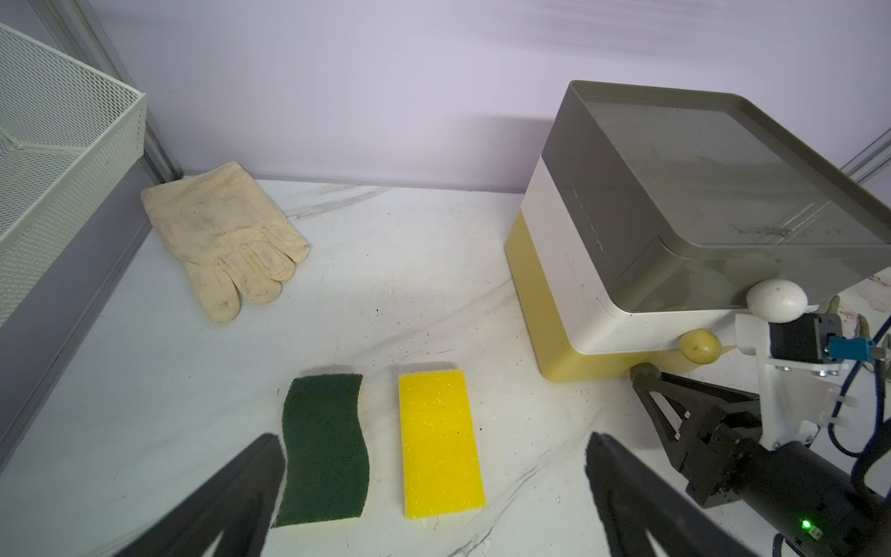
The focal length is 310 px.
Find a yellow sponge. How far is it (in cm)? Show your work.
Pixel: (441, 461)
Edge pixels: (403, 447), (475, 439)
Size in pixels = √((475 - 403)² + (447 - 439)²) = 72 px
Actual size ≈ 6.7 cm
Distance = focal length × actual size / size in pixels = 310 × 6.7 / 72 = 28.8 cm
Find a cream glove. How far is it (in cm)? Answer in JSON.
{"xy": [221, 225], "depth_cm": 41.5}
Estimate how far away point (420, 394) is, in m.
0.31
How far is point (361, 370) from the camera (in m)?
0.34
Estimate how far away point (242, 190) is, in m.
0.46
